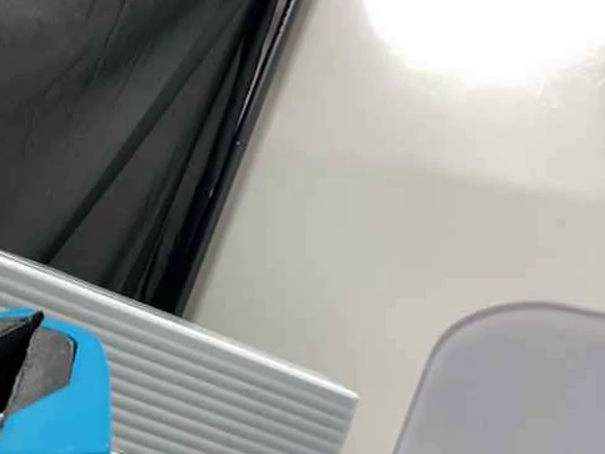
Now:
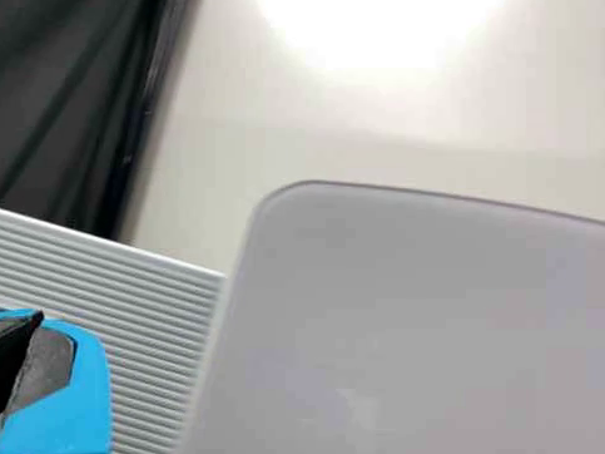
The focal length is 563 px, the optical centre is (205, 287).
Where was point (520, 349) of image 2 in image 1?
out of view
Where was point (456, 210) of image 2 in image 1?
out of view
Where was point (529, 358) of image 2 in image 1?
out of view
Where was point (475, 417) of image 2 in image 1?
out of view
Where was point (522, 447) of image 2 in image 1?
out of view
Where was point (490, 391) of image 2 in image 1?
out of view
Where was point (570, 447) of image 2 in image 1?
out of view
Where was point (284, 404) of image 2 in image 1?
out of view
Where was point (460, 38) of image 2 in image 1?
out of view
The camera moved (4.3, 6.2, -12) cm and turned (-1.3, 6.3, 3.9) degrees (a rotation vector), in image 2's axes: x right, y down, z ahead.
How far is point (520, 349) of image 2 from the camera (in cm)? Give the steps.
Same point in image 1: out of view, so can't triangulate
Depth by eye ≈ 29.1 cm
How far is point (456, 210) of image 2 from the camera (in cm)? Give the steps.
Same point in image 1: out of view, so can't triangulate
Depth by eye ≈ 31.3 cm
